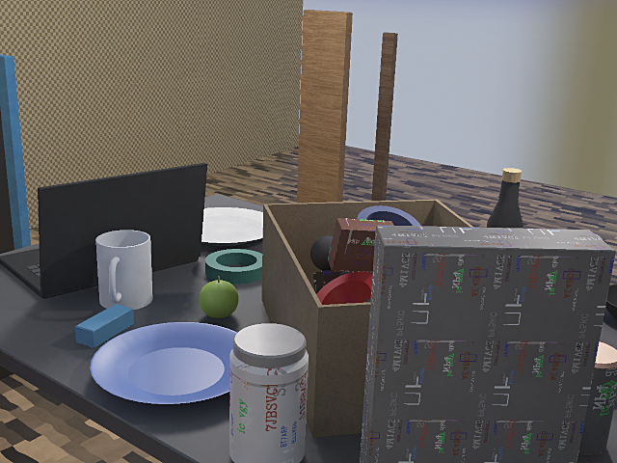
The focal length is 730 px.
- the plate near [166, 363] z-depth (m): 1.013
- further back: the laptop near [108, 210] or the spot at [303, 322]: laptop near [108, 210]
- depth to the spot at [0, 48] (m): 3.804
- the mug near [124, 268] depth from viewpoint (m): 1.153
- distance camera to the spot at [263, 424] (m): 0.769
